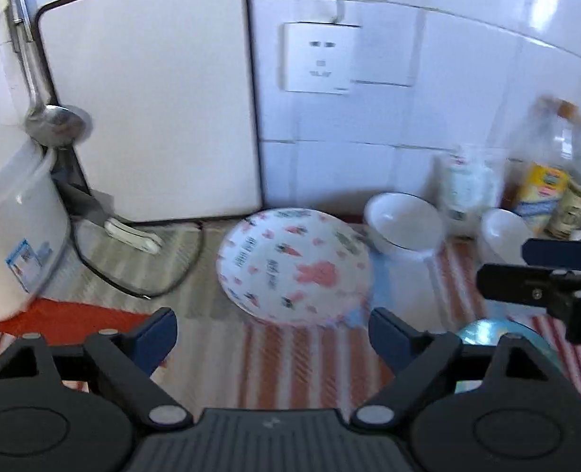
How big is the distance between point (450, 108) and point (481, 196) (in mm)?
149

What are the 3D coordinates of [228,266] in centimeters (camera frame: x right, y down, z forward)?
(-7.9, 3.9, 45.2)

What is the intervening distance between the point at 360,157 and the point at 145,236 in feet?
1.076

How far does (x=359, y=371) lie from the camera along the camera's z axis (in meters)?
0.373

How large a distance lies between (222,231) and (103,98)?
0.858ft

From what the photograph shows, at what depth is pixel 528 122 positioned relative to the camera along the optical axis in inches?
17.41

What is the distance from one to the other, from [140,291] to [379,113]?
40.1 cm

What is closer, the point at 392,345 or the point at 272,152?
the point at 392,345

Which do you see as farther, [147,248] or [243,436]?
[147,248]

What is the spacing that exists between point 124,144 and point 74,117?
83mm

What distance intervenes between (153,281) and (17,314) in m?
0.220

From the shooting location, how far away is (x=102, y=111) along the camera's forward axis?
40.7 cm

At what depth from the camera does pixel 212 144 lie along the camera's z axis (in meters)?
0.460

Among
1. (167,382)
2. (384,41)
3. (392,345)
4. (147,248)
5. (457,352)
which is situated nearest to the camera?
(457,352)

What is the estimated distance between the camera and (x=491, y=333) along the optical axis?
36.5 cm

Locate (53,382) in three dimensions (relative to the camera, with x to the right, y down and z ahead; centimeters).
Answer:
(-5.2, 3.3, 6.1)

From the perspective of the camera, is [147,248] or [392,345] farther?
[147,248]

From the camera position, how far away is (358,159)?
0.505 meters

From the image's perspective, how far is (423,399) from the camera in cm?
6.9

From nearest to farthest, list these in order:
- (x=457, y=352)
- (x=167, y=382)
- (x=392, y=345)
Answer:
(x=457, y=352)
(x=392, y=345)
(x=167, y=382)

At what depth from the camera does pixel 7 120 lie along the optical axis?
16.70 inches

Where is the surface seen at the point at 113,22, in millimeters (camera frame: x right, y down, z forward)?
(-210, -260, 334)

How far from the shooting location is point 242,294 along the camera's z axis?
42.9 cm
